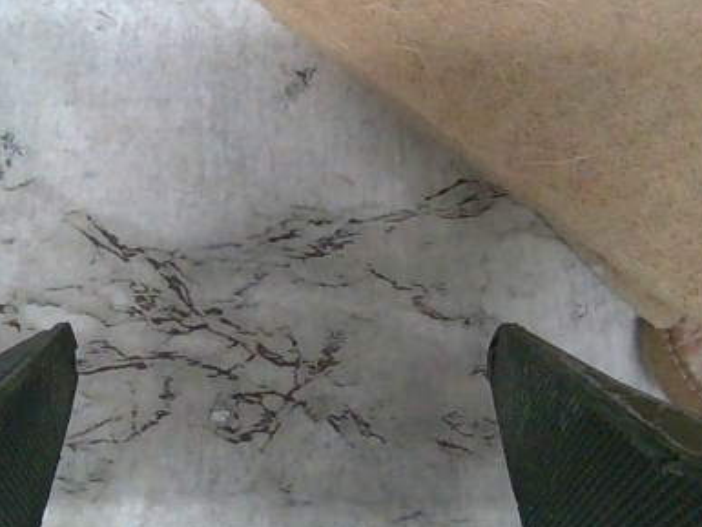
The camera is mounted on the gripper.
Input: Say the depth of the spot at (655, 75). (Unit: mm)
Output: About 186 mm.
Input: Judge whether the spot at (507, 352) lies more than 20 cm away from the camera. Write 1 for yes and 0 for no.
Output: 0
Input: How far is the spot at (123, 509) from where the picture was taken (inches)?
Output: About 6.6 in.
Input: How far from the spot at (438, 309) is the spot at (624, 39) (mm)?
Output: About 84 mm.
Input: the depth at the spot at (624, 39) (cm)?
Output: About 18.8 cm.
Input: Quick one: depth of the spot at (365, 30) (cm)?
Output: About 18.3 cm.
